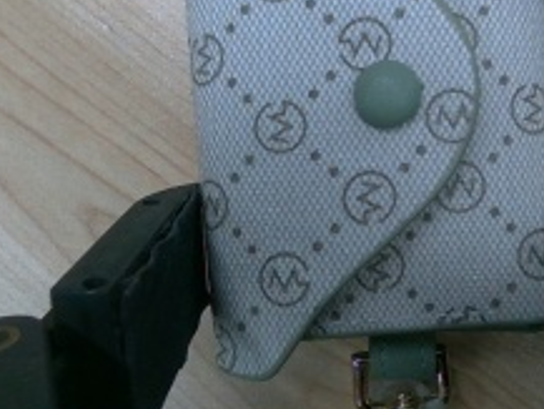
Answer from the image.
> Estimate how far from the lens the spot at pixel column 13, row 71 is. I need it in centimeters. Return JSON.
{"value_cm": 11.9}
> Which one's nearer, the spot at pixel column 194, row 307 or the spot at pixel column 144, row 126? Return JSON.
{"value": "spot at pixel column 194, row 307"}
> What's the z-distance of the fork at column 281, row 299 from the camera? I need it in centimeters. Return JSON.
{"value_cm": null}
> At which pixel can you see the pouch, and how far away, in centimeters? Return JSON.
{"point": [369, 109], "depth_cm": 8.0}
